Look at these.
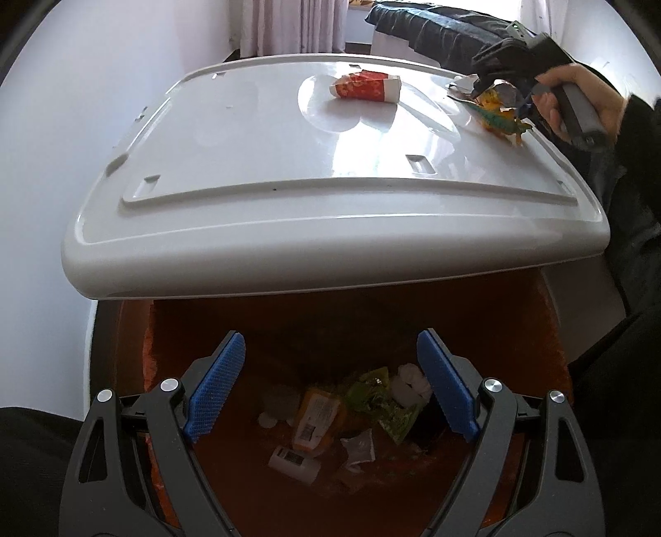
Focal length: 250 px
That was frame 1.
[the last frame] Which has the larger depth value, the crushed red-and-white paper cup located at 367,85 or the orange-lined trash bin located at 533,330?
Of the pair the crushed red-and-white paper cup located at 367,85 and the orange-lined trash bin located at 533,330, the one farther out is the crushed red-and-white paper cup.

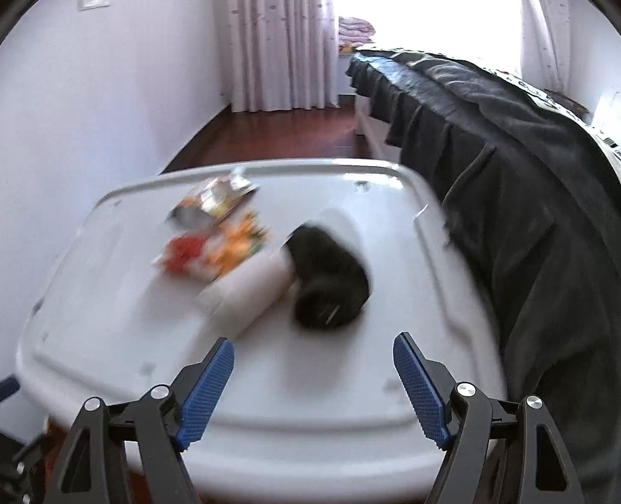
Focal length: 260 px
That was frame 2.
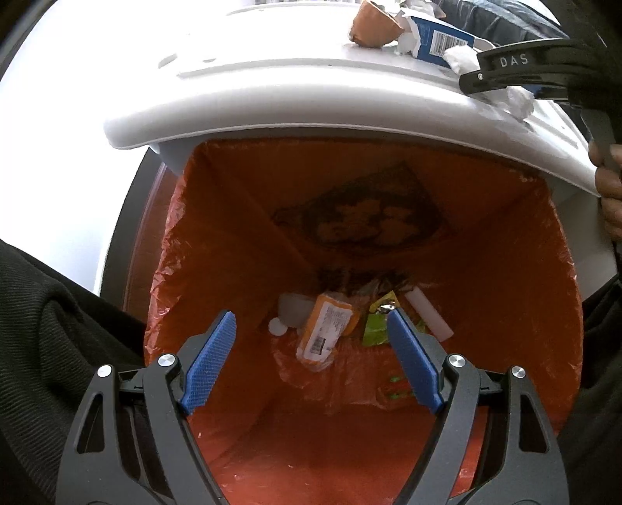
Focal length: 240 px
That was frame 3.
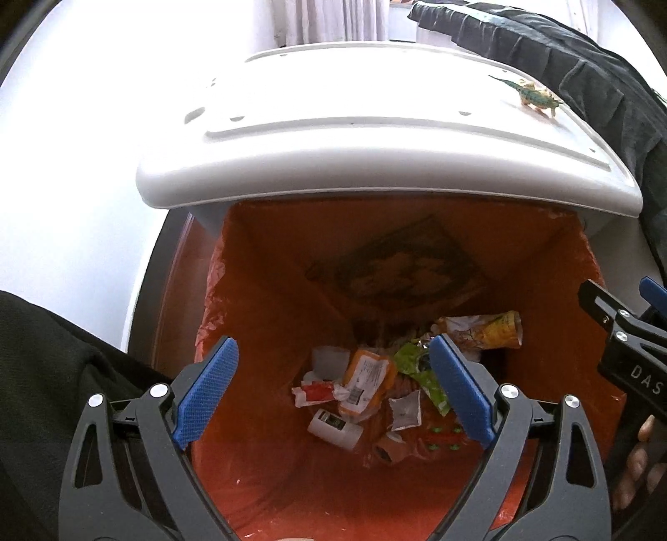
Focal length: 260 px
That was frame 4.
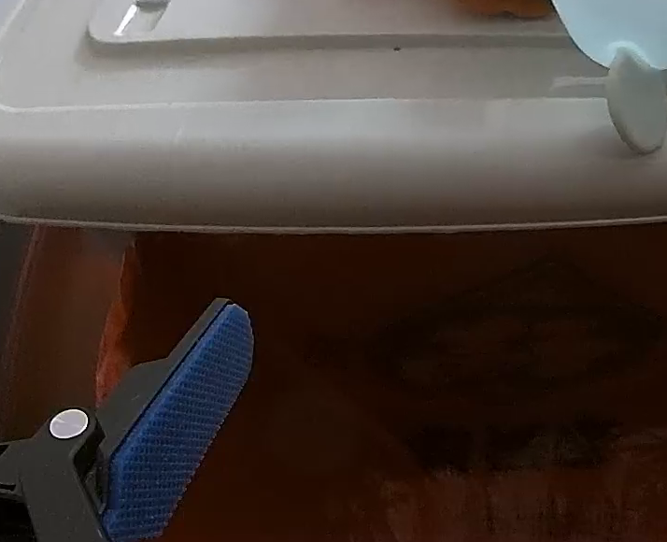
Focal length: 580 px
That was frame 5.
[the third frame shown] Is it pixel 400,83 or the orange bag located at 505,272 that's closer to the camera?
Looking at pixel 400,83 and the orange bag located at 505,272, what sits nearer the lens is pixel 400,83.

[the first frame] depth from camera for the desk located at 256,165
The camera is separated from the desk located at 256,165 by 7 in.

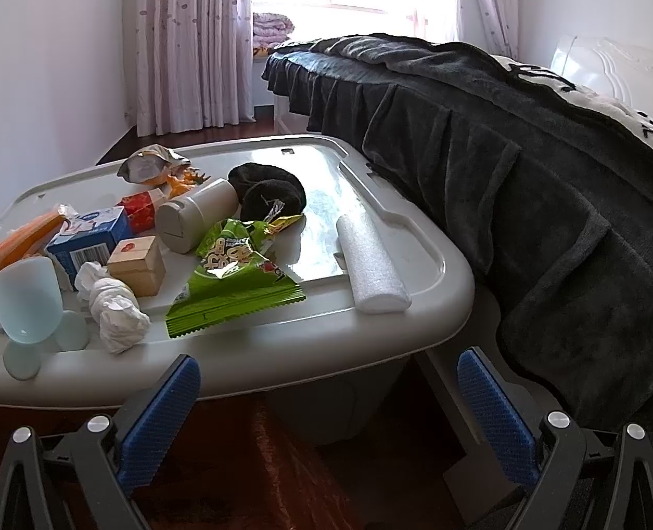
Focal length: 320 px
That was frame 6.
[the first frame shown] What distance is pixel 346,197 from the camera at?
The distance between the camera and pixel 346,197 comes out to 6 in.

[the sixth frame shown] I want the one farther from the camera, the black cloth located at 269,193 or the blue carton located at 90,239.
Comparing the black cloth located at 269,193 with the blue carton located at 90,239, the object at greater depth is the black cloth.

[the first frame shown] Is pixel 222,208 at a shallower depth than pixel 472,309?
yes

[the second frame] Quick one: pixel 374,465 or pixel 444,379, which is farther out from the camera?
Of pixel 444,379 and pixel 374,465, the one farther from the camera is pixel 374,465.

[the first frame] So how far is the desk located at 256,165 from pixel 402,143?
Straight-line distance, the desk located at 256,165 to pixel 402,143: 5 in.

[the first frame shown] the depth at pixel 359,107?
The estimated depth of pixel 359,107 from the camera is 9 in.

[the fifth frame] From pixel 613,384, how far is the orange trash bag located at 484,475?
The estimated distance from the orange trash bag located at 484,475 to pixel 613,384 is 5 in.

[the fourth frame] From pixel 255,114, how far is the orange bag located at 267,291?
Straight-line distance, pixel 255,114 to the orange bag located at 267,291: 7 in.

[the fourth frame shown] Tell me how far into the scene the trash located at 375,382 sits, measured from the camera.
Seen from the camera, the trash located at 375,382 lies at a depth of 14 in.

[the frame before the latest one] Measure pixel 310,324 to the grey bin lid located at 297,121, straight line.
Pixel 310,324 and the grey bin lid located at 297,121 are 5 in apart.

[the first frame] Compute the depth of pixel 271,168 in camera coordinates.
Looking through the camera, pixel 271,168 is about 7 in away.

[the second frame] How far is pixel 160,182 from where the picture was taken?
Pixel 160,182 lies at roughly 16 in from the camera.

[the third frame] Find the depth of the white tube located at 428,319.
Looking through the camera, the white tube located at 428,319 is about 15 in away.

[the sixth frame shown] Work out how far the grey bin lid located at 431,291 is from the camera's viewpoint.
The photo places the grey bin lid located at 431,291 at a depth of 9 in.

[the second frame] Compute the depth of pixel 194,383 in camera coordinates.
Pixel 194,383 lies at roughly 3 in from the camera.

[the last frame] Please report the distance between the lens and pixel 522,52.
Measured from the camera, pixel 522,52 is 81 in away.

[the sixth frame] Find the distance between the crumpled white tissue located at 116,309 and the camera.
The depth of the crumpled white tissue located at 116,309 is 7 in.

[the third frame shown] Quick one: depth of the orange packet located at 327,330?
The camera depth at the orange packet located at 327,330 is 14 in.

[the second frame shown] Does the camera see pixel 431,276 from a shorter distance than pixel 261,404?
no

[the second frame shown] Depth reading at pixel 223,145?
The range from the camera to pixel 223,145 is 56 in.

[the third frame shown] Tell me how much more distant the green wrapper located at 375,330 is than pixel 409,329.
The front-to-back separation from pixel 409,329 back to the green wrapper located at 375,330 is 11 in.

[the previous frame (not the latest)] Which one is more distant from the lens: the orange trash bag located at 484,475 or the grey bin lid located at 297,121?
Of the orange trash bag located at 484,475 and the grey bin lid located at 297,121, the one sitting further away is the orange trash bag.

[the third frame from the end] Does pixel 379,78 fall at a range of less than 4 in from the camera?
no

